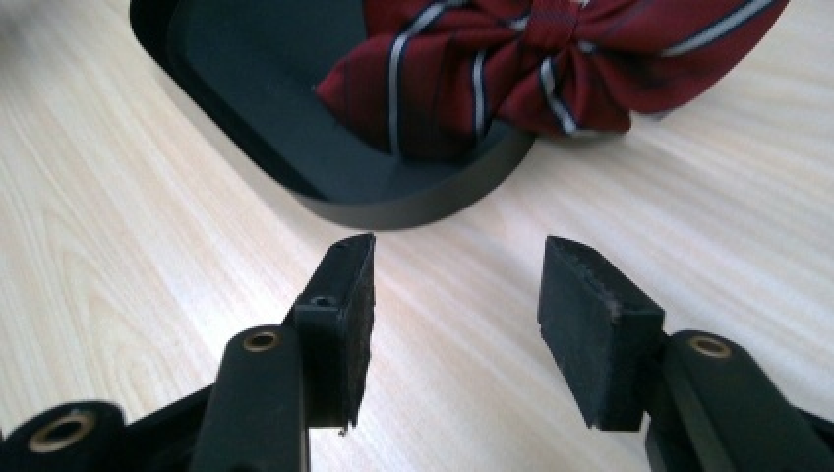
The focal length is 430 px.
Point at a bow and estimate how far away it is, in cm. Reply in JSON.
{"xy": [551, 65], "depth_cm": 15.0}
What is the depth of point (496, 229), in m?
0.19
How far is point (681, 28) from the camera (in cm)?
12.9
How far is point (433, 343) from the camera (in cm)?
17.6
